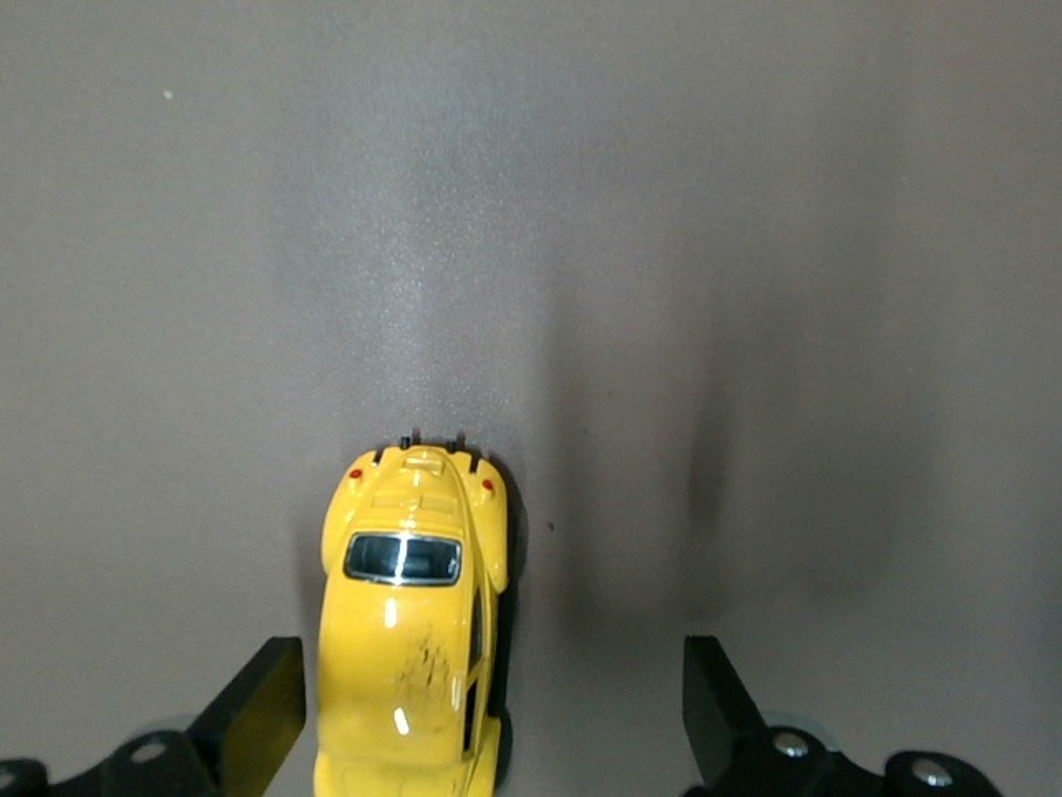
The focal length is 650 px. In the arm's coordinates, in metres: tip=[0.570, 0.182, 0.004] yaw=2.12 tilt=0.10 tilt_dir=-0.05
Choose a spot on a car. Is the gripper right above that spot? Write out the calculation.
Car: pixel (410, 621)
Going straight down, the gripper lands at: (495, 648)
Error right in the image ≈ -0.013 m
Error up in the image ≈ 0.024 m
Image right, in the arm's axes = (cos(yaw), sin(yaw)) = (cos(2.12), sin(2.12)) = (-0.522, 0.853)
Image up, in the arm's axes = (-sin(yaw), cos(yaw)) = (-0.853, -0.522)
Move = error right · image right + error up · image up = -0.013 · (-0.522, 0.853) + 0.024 · (-0.853, -0.522) = (-0.014, -0.024) m
Goal = tip + move = (0.570, 0.182) + (-0.014, -0.024) = (0.556, 0.158) m
Length of the move = √((-0.014)² + (-0.024)²) = 0.028 m
Lined up (within 0.02 m)? 0.028 ≥ 0.02, so no
